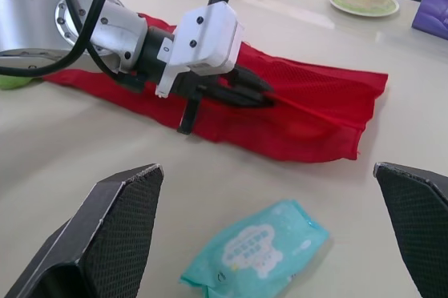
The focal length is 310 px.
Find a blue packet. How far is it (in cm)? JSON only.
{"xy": [252, 259], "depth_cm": 20.5}
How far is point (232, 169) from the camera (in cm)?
28.1
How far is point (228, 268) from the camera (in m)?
0.196
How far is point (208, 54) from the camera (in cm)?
23.4
